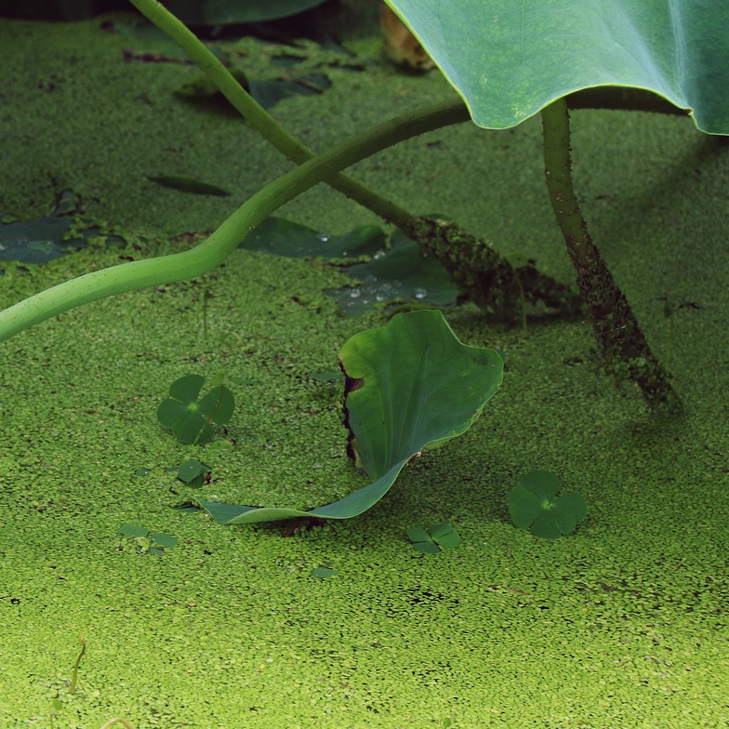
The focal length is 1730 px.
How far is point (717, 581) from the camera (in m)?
0.659
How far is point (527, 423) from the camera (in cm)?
77.8
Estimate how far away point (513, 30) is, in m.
0.603
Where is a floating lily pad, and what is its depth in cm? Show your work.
Location: (396, 404)
Edge pixels: (219, 521), (468, 345)
Apparent span = sqrt((468 - 219)^2 + (521 - 345)^2) = 305 px
Real span ≈ 12.3 cm
Depth = focal length * real span / apparent span = 1730 * 12.3 / 305 = 69.8 cm
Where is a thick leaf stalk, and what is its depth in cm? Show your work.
Location: (596, 271)
Edge pixels: (541, 112), (651, 402)
Apparent span = sqrt((651 - 541)^2 + (402 - 112)^2) = 310 px
Real span ≈ 13.3 cm
Depth = focal length * real span / apparent span = 1730 * 13.3 / 310 = 74.2 cm
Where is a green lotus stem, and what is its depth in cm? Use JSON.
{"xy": [172, 261], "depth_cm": 69.6}
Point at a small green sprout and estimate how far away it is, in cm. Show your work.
Location: (545, 506)
Edge pixels: (511, 489), (580, 523)
Apparent span = sqrt((580 - 511)^2 + (523 - 489)^2) = 77 px
Real span ≈ 3.1 cm
Depth = focal length * real span / apparent span = 1730 * 3.1 / 77 = 69.6 cm
